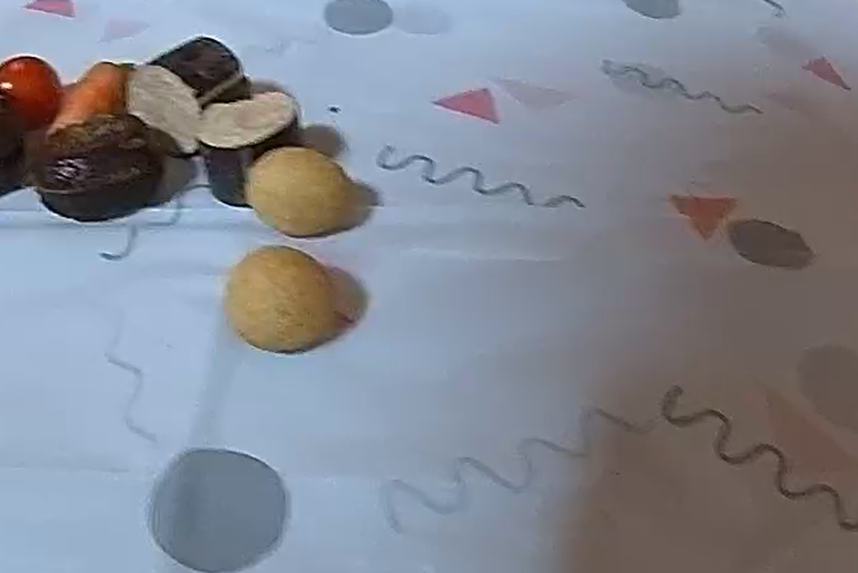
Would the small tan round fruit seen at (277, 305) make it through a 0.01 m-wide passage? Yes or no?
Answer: No
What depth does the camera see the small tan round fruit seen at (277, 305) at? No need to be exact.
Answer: 0.18 m
